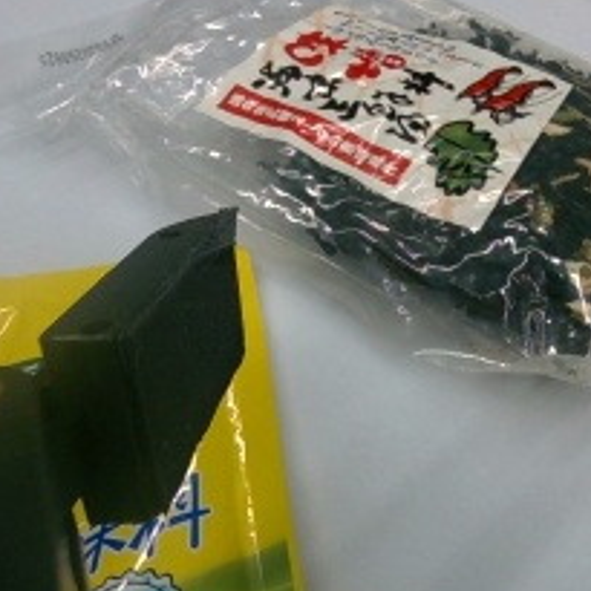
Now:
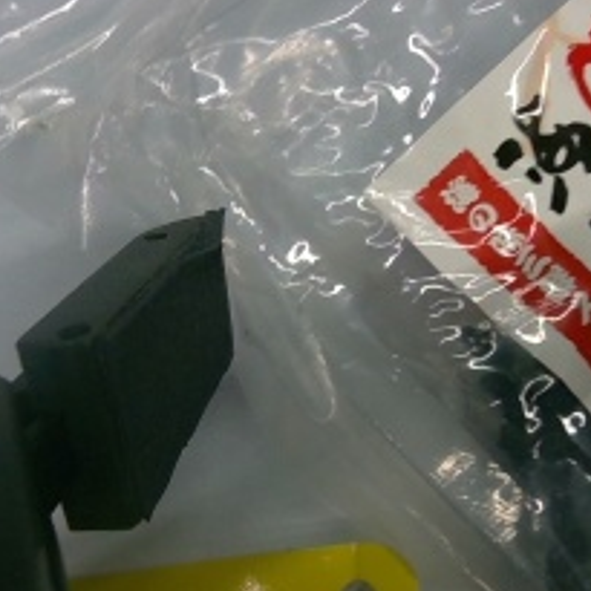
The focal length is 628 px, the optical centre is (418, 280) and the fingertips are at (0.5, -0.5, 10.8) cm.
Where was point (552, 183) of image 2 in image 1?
[281, 88]
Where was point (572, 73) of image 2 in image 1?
[286, 52]
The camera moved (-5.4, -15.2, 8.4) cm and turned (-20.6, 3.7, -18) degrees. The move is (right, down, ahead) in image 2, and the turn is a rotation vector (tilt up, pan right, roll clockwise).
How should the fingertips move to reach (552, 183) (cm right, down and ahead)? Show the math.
Same point in image 1: (281, 88)
Lens distortion: small
Without the rotation = (281, 88) rotated by (20.6, -3.7, 18) degrees = (326, -258)
Disparity in y = -258 - 183 = -441 px
Pixels from centre = -258 - 280 = -538 px
Depth = (focal length * move down - pixels from centre * move ahead) / disparity = (628 * (-15.2) - (-538) * 8.4) / (-441) = (-9545.6 - (-4519.2)) / (-441) = -5026.4 / (-441) = 11.4 cm
Right of the camera = (x - centre x) * depth / focal length = (552 - 418) * 11.4 / 628 = 2.4 cm
Down from the camera = (y - centre y) * depth / focal length = (183 - 280) * 11.4 / 628 = -1.8 cm
From the fingertips = (right, down, depth) - fingertips = (2.4, -1.8, 11.4) - (0.5, -0.5, 10.8) = (1.9, -1.3, 0.6) cm
Is that point where the fingertips would close? maybe
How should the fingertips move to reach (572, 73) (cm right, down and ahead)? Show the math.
Same point in image 1: (286, 52)
Lens distortion: small
Without the rotation = (286, 52) rotated by (20.6, -3.7, 18) degrees = (344, -309)
Disparity in y = -309 - 73 = -382 px
Pixels from centre = -309 - 280 = -589 px
Depth = (focal length * move down - pixels from centre * move ahead) / disparity = (628 * (-15.2) - (-589) * 8.4) / (-382) = (-9545.6 - (-4947.6)) / (-382) = -4598 / (-382) = 12.0 cm
Right of the camera = (x - centre x) * depth / focal length = (572 - 418) * 12.0 / 628 = 2.9 cm
Down from the camera = (y - centre y) * depth / focal length = (73 - 280) * 12.0 / 628 = -4.0 cm
From the fingertips = (right, down, depth) - fingertips = (2.9, -4.0, 12.0) - (0.5, -0.5, 10.8) = (2.4, -3.5, 1.2) cm
Is that point where the fingertips would close? no
